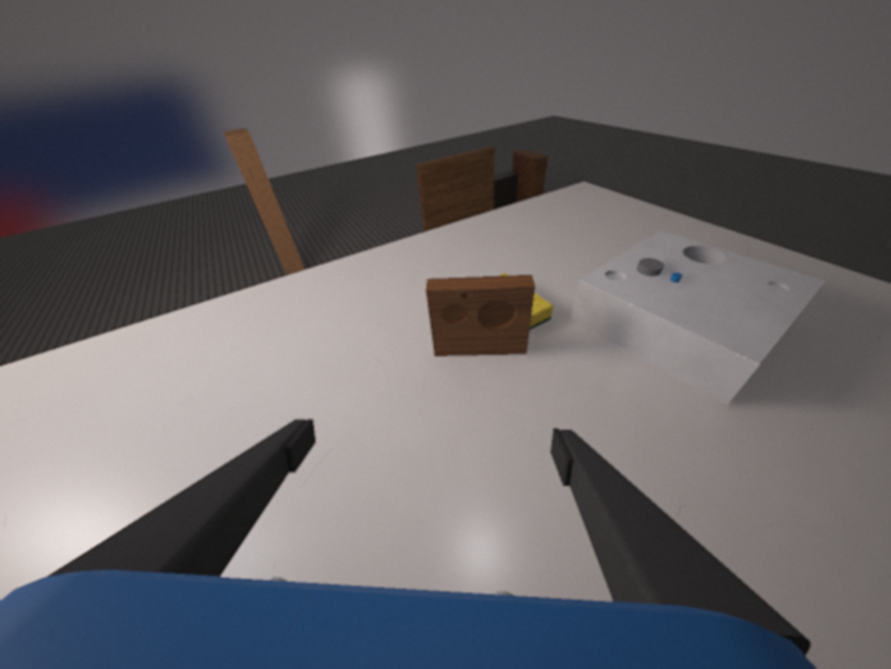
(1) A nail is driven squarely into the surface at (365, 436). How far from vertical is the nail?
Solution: ~0 degrees
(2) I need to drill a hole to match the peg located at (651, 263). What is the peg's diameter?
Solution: ~30 mm
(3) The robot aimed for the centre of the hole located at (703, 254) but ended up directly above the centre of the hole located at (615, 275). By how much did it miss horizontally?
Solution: ~141 mm
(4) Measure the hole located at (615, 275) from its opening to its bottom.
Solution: ~7 mm
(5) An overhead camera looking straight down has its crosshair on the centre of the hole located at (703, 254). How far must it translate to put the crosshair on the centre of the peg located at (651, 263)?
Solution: ~95 mm
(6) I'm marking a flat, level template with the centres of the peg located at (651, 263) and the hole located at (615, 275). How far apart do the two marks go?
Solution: ~47 mm
